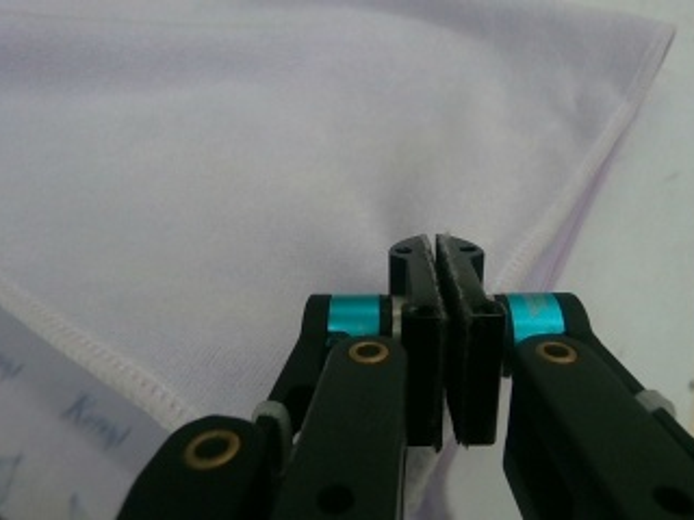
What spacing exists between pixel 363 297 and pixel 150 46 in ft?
0.705

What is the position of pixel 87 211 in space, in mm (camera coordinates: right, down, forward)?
(-104, -20, 198)

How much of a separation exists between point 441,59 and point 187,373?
186mm

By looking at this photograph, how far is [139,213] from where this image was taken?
0.642 feet

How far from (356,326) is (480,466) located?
0.087 m

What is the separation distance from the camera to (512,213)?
7.23 inches

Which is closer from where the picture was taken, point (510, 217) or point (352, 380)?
point (352, 380)

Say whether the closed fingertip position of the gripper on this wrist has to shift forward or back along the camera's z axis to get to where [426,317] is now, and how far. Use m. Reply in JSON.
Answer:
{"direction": "back", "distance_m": 0.032}

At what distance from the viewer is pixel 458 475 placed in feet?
0.466

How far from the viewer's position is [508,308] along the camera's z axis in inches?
3.26

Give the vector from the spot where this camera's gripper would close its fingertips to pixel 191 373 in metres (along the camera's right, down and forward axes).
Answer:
(-0.066, 0.027, 0.039)

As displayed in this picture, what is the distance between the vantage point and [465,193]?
0.624ft

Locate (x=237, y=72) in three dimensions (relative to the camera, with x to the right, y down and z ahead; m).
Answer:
(-0.053, -0.092, 0.235)

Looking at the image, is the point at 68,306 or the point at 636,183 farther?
the point at 636,183

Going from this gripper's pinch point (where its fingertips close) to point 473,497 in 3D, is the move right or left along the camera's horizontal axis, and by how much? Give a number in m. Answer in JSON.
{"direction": "right", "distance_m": 0.021}

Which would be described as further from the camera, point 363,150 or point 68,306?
point 363,150

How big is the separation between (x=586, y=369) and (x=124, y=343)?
14.6 cm

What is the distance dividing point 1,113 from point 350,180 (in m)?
0.170

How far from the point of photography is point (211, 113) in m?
0.223

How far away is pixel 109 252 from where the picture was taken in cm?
18.6

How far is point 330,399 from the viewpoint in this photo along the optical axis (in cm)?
6.2

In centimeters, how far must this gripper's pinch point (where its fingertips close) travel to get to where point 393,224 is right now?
7.6

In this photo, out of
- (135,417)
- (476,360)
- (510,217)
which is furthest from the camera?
(510,217)

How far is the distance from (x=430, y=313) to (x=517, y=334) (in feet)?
0.051

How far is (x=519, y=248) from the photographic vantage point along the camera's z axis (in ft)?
0.567

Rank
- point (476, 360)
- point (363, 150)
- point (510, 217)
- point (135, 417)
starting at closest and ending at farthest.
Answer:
1. point (476, 360)
2. point (135, 417)
3. point (510, 217)
4. point (363, 150)

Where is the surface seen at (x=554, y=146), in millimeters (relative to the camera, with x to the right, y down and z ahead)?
(92, -51, 202)
